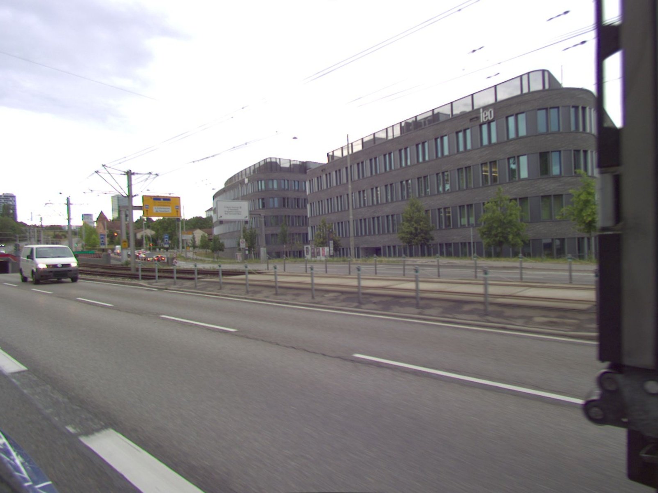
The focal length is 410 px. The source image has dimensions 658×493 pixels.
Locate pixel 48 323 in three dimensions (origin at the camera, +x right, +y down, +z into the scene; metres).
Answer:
(-6.36, 1.70, 9.42)

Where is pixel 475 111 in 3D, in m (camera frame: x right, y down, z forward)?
(0.40, -0.36, 1.11)

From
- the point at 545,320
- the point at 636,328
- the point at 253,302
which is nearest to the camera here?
the point at 636,328

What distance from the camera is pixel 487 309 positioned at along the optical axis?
818 centimetres

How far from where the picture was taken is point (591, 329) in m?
6.89

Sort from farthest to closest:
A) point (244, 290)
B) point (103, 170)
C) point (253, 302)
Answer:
1. point (103, 170)
2. point (244, 290)
3. point (253, 302)

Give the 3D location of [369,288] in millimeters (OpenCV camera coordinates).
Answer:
(1423, 1428, 14364)

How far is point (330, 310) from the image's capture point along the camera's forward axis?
1040 cm

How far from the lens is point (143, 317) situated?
1013 centimetres

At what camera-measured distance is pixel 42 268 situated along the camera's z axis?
21225mm

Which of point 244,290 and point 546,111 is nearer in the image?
point 546,111

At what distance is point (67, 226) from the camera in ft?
158

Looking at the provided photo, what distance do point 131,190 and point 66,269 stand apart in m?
11.1

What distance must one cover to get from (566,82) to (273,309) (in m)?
10.5

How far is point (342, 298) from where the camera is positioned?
38.8 ft

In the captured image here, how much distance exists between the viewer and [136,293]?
1661 cm

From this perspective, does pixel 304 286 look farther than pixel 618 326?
Yes

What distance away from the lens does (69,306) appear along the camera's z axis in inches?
499

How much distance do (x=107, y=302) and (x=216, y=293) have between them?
344cm

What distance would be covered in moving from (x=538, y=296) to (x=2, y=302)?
1694cm

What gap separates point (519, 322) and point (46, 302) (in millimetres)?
14217

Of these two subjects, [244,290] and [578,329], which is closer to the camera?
[578,329]

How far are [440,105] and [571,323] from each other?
24.6ft
